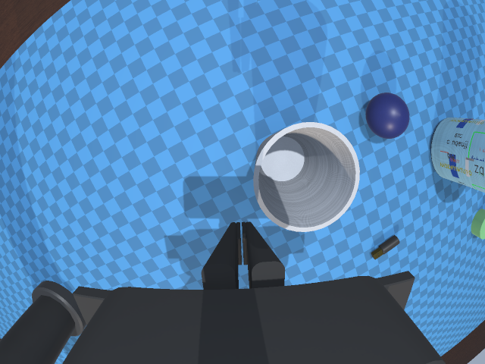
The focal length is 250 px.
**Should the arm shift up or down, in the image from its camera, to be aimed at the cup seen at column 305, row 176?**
up

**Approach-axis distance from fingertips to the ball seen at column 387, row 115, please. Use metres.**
0.047

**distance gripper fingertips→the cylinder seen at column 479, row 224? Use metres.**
0.358

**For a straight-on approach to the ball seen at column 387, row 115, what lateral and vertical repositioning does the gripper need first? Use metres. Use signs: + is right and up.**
(0.123, 0.078)

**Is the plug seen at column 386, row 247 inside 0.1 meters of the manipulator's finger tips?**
No.

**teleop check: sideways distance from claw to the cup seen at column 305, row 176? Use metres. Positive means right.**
0.057

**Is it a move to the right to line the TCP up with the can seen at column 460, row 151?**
Yes.

